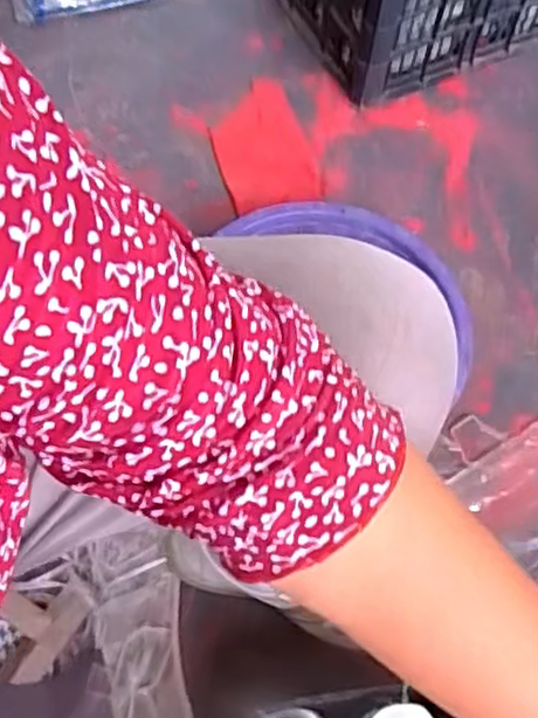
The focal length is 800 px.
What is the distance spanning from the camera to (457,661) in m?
0.337

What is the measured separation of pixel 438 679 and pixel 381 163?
786 mm

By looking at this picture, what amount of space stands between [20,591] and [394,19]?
77.0cm

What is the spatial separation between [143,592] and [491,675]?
503 mm

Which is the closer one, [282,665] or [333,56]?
[282,665]

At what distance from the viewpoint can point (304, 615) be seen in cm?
75.6

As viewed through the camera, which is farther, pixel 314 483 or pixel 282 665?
pixel 282 665

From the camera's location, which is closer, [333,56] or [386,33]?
[386,33]

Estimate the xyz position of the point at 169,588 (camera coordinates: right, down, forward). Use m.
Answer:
(-0.098, 0.221, 0.788)

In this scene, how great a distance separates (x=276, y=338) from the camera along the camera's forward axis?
0.299 m

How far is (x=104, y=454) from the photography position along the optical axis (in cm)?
28.0

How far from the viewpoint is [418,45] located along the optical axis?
41.17 inches

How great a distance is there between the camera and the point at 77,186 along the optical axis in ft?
0.737

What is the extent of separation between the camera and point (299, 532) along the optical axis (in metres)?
0.316

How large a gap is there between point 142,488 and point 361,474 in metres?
0.084

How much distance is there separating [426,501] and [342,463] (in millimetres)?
41

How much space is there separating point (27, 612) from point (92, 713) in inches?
4.53

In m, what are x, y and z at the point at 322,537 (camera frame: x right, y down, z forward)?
(0.020, 0.068, 0.315)

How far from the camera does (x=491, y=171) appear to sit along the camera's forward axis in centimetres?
104.6

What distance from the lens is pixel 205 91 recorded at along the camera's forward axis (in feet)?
3.652

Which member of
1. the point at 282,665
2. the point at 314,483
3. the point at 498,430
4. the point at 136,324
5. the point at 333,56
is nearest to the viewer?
the point at 136,324

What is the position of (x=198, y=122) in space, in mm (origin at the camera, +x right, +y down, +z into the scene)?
(-95, -317, 1048)

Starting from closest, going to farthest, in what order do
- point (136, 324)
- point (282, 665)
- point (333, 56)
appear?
point (136, 324) < point (282, 665) < point (333, 56)
